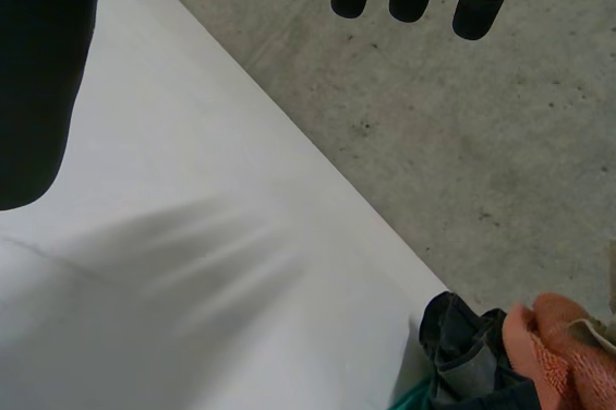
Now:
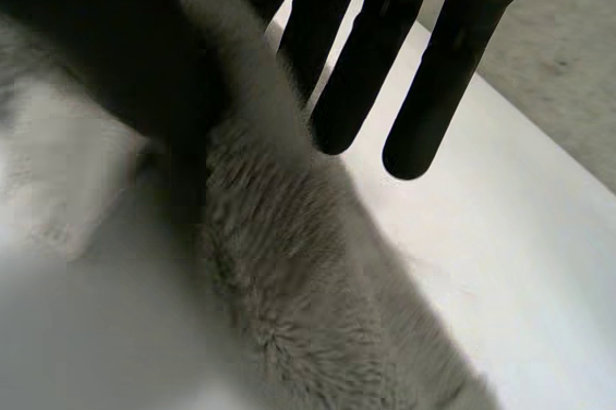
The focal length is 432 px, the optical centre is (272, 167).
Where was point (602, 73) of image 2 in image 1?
[396, 137]
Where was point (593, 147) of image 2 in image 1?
[392, 202]
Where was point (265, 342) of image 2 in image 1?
out of view
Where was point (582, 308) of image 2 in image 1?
[305, 334]
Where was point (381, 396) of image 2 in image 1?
out of view
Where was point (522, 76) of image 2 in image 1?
[337, 135]
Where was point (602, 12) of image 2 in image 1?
[394, 86]
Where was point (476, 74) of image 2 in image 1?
[300, 131]
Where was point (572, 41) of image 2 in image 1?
[374, 108]
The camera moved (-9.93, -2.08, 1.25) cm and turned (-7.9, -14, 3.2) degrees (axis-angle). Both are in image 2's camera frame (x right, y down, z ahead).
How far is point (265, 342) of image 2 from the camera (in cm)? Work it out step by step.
In image 1: out of view, so can't triangulate
Depth by eye ≈ 13.0 cm
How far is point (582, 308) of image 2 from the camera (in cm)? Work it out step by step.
In image 1: (305, 334)
Lens distortion: small
Without the rotation = (305, 334) rotated by (7.9, 14, -3.2) degrees = (420, 270)
Disparity in x = 420 - 582 = -162 px
Pixels from centre = 420 - 272 = 148 px
Depth = (focal length · move right - pixels from centre · move ahead) / disparity = (432 · (-9.93) - 148 · 1.25) / (-162) = (-4289.76 - 185) / (-162) = -4474.76 / (-162) = 27.6 cm
